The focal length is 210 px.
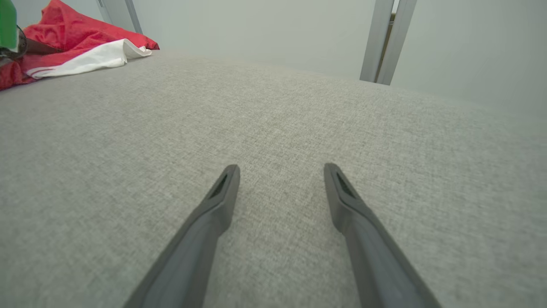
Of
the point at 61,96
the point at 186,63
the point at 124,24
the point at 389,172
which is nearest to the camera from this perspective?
the point at 389,172

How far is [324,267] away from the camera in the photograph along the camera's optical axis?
0.268ft

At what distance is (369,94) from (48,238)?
0.240m

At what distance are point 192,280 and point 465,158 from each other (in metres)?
0.159

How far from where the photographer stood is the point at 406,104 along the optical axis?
180 mm

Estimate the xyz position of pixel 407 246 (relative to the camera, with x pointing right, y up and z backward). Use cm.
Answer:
(5.5, -3.8, -8.7)

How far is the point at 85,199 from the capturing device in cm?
11.2

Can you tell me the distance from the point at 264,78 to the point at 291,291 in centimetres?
20.4

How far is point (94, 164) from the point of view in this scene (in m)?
0.133

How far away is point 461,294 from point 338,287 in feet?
0.145

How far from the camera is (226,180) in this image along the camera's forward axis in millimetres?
96

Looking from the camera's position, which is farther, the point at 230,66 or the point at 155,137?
the point at 230,66

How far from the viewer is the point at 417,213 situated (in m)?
0.098

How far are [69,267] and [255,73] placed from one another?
0.221 metres

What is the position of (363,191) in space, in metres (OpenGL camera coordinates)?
(0.046, -0.019, -0.108)

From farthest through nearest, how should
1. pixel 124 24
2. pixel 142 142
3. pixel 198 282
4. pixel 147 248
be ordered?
pixel 124 24, pixel 142 142, pixel 147 248, pixel 198 282

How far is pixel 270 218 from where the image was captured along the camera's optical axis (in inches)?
3.87

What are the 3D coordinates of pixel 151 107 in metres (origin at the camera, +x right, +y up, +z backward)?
(-0.110, 0.042, -0.187)

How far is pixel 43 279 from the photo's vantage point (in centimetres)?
8.2

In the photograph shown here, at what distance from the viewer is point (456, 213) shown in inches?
3.85

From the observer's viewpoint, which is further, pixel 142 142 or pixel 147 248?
pixel 142 142

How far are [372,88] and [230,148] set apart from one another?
0.155m

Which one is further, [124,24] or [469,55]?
[124,24]
